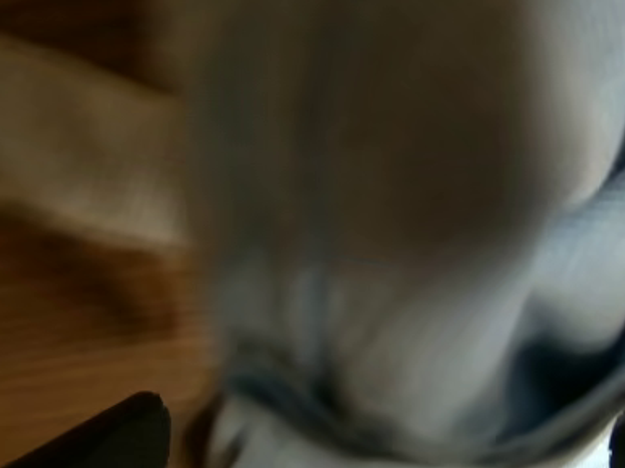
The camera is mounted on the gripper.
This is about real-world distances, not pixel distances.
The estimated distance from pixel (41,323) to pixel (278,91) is 2.5 inches.
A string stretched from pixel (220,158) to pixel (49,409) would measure 2.6 inches.
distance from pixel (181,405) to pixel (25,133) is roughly 2.5 inches
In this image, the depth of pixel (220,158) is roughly 3.6 inches.
